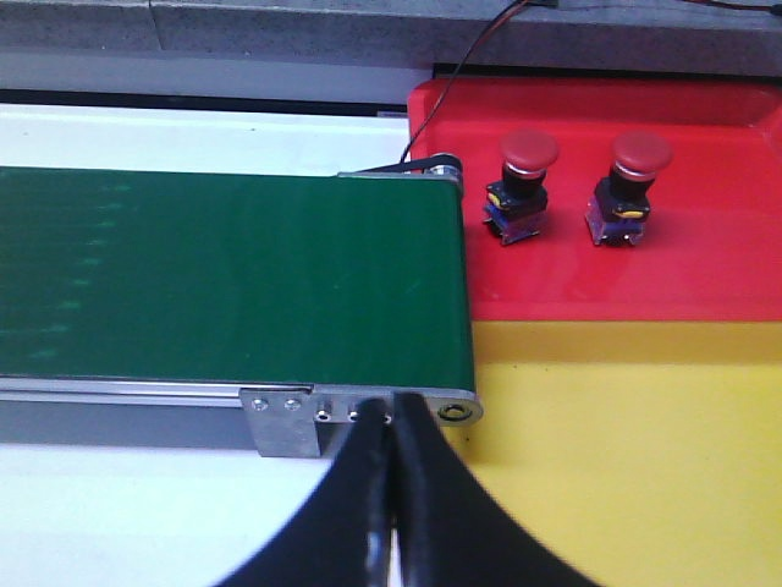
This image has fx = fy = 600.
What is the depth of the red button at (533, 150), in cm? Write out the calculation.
Real size ≈ 3.5 cm
Opposite edges: (501, 150), (557, 150)
Apparent size = 557 - 501 = 56 px
Distance from the camera = focal length · real size / apparent size = 600 · 3.5 / 56 = 37.5 cm
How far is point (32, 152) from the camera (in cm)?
49.4
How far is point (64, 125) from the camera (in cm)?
51.7
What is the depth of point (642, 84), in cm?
50.3
